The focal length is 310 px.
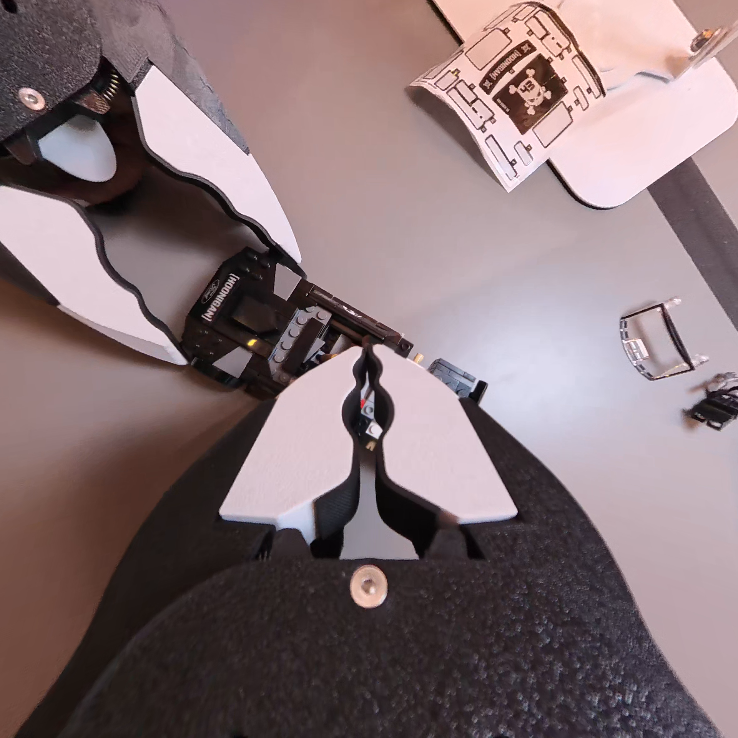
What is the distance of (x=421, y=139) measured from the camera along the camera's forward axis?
8.45 inches

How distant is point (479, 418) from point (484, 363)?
126mm

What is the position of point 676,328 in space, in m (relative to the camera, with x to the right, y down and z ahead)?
(0.219, -0.029, 0.221)

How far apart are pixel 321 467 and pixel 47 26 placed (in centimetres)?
16.5

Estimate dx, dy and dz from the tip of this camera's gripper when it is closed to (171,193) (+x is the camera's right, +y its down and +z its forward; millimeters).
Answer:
(-124, -102, 50)

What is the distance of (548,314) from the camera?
0.212 meters

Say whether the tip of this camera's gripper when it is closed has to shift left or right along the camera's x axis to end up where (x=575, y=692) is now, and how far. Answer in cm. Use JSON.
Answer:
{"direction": "right", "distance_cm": 2.6}

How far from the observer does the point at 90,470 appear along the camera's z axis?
0.175 meters

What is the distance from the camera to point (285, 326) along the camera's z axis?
6.56 inches

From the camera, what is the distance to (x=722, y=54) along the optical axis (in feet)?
0.809

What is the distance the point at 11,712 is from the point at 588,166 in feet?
1.555

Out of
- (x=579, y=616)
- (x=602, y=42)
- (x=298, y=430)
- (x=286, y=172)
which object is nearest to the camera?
(x=579, y=616)

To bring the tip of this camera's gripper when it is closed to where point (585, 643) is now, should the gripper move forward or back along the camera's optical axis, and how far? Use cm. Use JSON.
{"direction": "back", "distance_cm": 10.1}

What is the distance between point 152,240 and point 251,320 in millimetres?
93

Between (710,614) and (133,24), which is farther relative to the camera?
(710,614)

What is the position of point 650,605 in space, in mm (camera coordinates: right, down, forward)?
(182, 153, 200)

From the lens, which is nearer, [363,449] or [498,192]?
[363,449]

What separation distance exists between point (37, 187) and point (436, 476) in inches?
8.26

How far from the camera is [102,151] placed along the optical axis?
13.7cm

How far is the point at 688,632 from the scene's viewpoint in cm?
20.1

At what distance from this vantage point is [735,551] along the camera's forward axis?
209mm

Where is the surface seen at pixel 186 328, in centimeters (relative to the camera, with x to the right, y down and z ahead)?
(-9.6, -2.1, 16.2)

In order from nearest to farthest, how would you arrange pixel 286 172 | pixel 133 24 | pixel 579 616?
pixel 579 616, pixel 133 24, pixel 286 172

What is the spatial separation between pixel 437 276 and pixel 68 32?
18.5 centimetres

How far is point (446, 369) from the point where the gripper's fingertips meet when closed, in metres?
0.059

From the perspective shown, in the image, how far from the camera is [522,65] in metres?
0.210
